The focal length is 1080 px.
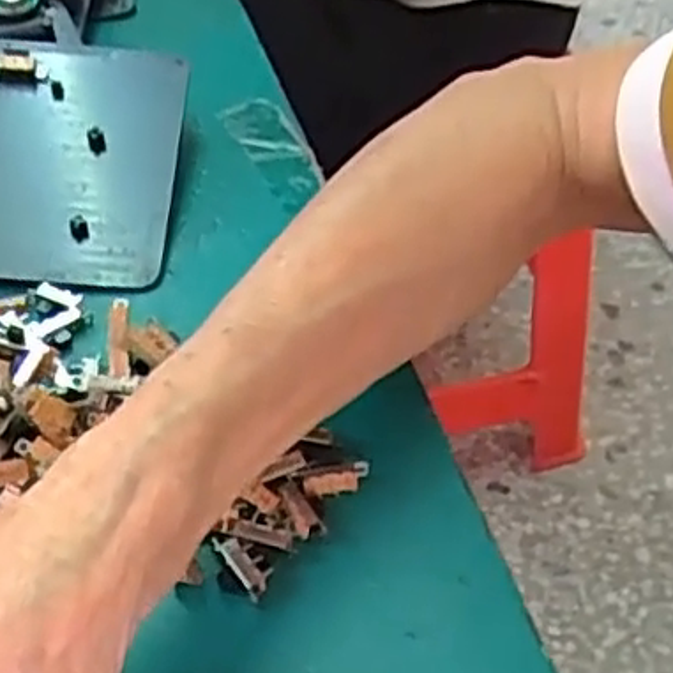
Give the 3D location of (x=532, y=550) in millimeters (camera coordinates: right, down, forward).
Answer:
(215, 234, 1200)

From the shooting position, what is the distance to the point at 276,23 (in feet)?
2.749

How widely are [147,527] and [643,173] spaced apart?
0.166 metres

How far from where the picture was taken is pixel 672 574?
46.41 inches

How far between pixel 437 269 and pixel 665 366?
1153mm

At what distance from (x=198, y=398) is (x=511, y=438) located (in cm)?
108.7

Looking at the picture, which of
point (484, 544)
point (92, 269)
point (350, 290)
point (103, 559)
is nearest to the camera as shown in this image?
point (103, 559)

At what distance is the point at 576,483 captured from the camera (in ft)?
4.119

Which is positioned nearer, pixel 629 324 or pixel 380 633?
pixel 380 633

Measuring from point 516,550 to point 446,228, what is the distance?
94.1cm

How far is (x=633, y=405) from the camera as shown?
1.358 meters

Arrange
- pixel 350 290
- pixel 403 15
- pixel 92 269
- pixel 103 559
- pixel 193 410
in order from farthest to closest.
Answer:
1. pixel 403 15
2. pixel 92 269
3. pixel 350 290
4. pixel 193 410
5. pixel 103 559

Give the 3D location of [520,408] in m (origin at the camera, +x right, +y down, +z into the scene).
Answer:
(0.202, 0.079, 1.197)

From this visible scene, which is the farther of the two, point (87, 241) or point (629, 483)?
point (629, 483)

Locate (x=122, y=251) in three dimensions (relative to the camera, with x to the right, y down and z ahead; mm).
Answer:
(-77, -30, 383)

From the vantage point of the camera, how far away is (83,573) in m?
0.204

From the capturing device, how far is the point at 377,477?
322mm

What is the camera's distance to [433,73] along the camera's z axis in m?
0.849

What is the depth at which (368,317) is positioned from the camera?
0.285 metres

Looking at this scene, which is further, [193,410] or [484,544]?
[484,544]

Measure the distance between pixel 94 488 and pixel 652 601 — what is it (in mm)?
1039

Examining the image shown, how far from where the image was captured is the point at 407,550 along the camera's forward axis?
1.009 feet

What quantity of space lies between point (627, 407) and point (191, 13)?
984mm
